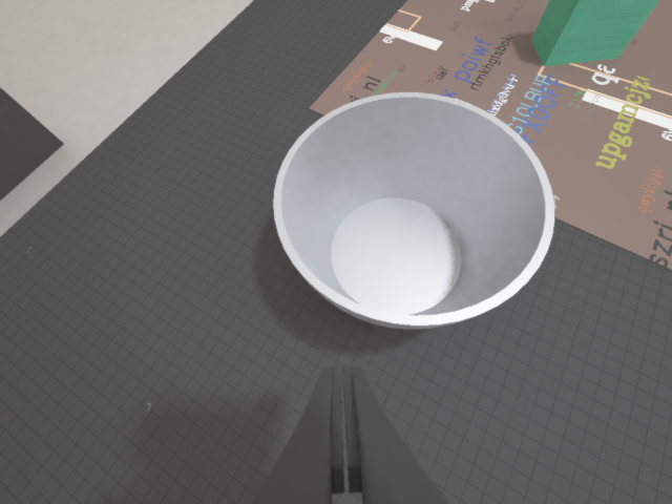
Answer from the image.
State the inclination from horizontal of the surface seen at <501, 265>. 76°
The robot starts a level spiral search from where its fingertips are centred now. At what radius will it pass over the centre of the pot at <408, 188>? 4 inches
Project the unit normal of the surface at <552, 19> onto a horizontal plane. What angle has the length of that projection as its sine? 90°
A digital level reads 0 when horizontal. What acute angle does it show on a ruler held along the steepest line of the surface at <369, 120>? 82°
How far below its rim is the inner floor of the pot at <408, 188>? 3 inches
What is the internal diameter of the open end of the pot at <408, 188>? 5 inches
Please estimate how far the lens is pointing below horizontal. 65°
